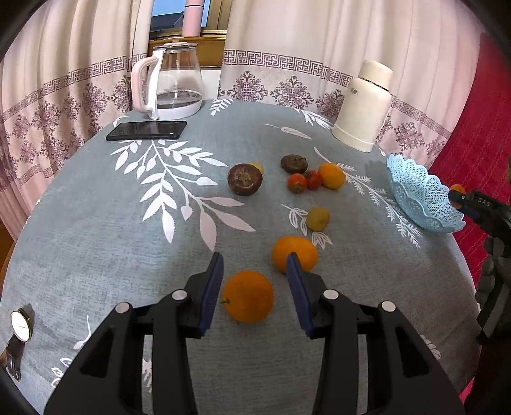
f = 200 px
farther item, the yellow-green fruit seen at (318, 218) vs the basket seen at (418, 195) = The basket
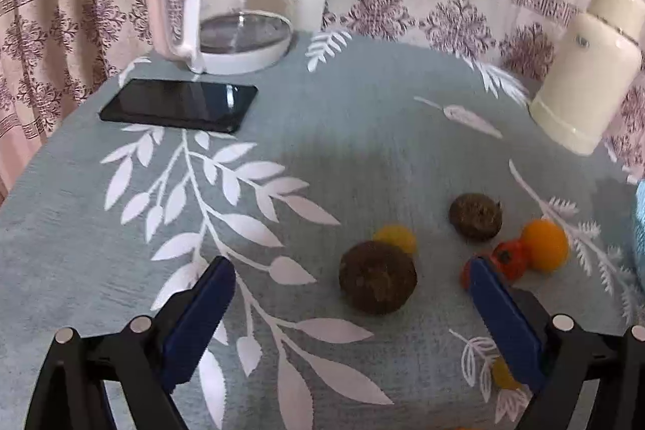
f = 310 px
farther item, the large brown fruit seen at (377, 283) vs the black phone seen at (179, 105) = The black phone
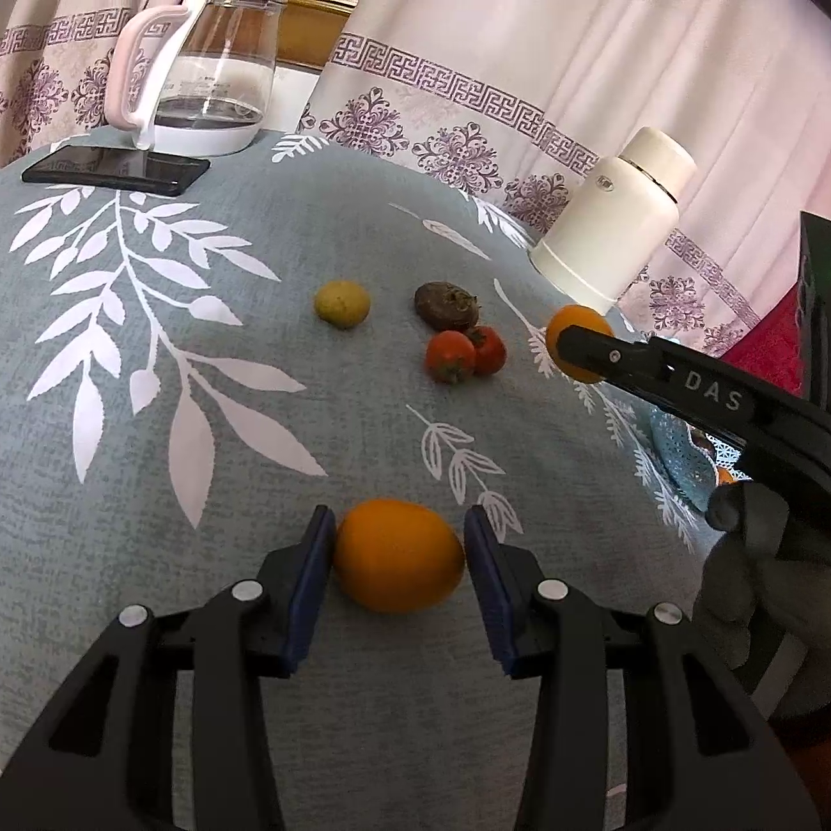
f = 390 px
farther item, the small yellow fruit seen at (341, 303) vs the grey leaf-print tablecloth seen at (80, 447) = The small yellow fruit
